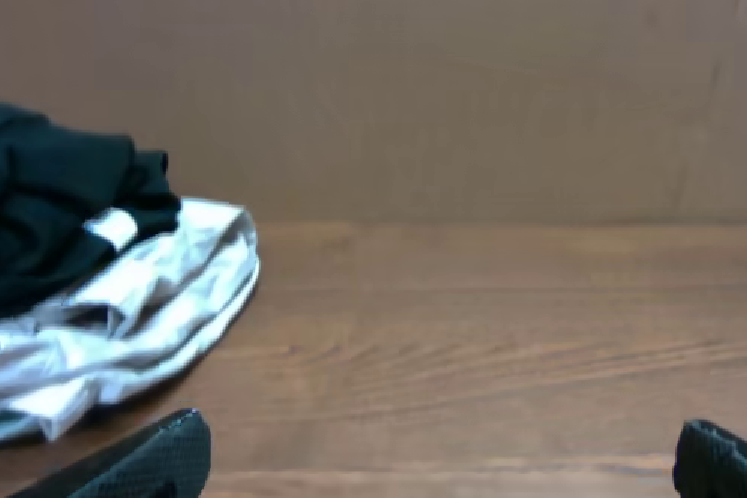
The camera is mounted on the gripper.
### How far do I shift left or right to line up with the cloth @ (113, 336)? Give it in millimeters. A rough figure will do. Digits only. Use signs: + is left.
213

### How far do I shift left or right to line up with the garment @ (50, 174)? Give it in millimeters. A rough figure will do. Digits only. Use signs: + is left.
250

### Ignoring left-right and up-down, how far ahead of the fingers along the gripper's axis is the garment @ (50, 174)? Give it in millimeters. A rough figure will do. Digits only.
226

### From the tips of the fingers, how far forward along the approach axis is the cloth @ (113, 336)? Give it in millimeters. A rough figure will do. Digits only.
186

